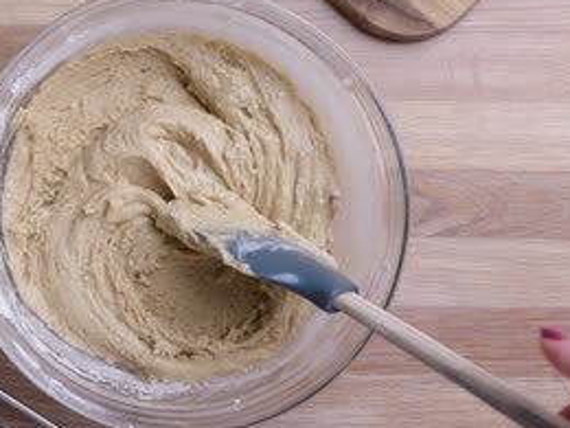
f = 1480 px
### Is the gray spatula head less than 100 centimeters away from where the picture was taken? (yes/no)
Yes.

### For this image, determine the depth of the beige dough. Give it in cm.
Approx. 78.2 centimeters.

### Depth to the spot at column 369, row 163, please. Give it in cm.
Approx. 78.9 centimeters.

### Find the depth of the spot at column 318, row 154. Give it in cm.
Approx. 79.7 centimeters.

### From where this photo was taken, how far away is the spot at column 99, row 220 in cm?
Approx. 78.4 centimeters.

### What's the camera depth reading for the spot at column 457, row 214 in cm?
Approx. 81.9 centimeters.

